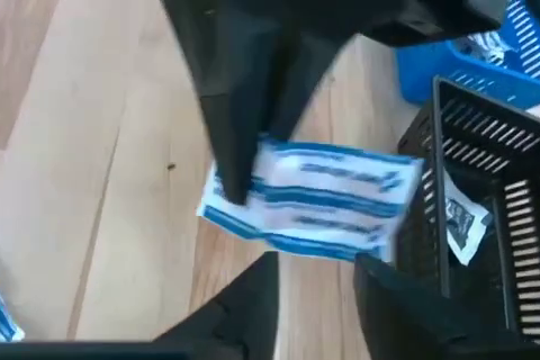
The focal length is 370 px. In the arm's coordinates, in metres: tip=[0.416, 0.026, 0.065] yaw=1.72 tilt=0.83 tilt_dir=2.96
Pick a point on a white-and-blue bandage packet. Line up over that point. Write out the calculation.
White-and-blue bandage packet: at (323, 224)
Spot straight below the gripper: (251, 303)
Offset right in the image ≈ 0.000 m
Offset up in the image ≈ 0.012 m
Image right, in the arm's axes = (cos(yaw), sin(yaw)) = (cos(1.72), sin(1.72)) = (-0.149, 0.989)
Image up, in the arm's axes = (-sin(yaw), cos(yaw)) = (-0.989, -0.149)
Move = offset right × image right + offset up × image up = 0.000 × (-0.149, 0.989) + 0.012 × (-0.989, -0.149) = (-0.012, -0.002) m
Goal = tip + move = (0.416, 0.026) + (-0.012, -0.002) = (0.404, 0.024) m
Distance to move = √((-0.012)² + (-0.002)²) = 0.012 m
Lined up before moving (within 0.02 m)? 0.012 < 0.02, so yes
